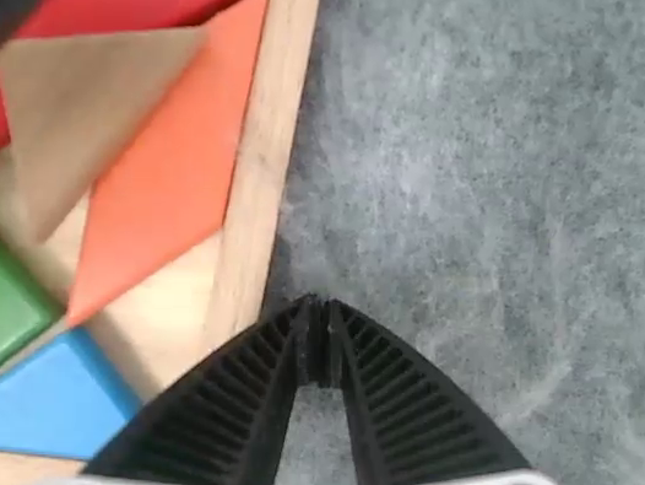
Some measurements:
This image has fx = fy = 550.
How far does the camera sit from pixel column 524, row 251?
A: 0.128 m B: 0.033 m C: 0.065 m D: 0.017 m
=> A
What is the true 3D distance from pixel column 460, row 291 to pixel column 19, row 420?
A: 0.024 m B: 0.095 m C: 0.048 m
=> B
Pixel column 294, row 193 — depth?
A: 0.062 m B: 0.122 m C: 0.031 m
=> B
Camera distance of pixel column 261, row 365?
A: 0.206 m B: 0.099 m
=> B
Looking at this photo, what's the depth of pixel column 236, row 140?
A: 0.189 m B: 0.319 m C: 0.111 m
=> C
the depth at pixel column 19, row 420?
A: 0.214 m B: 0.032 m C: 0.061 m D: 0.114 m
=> D
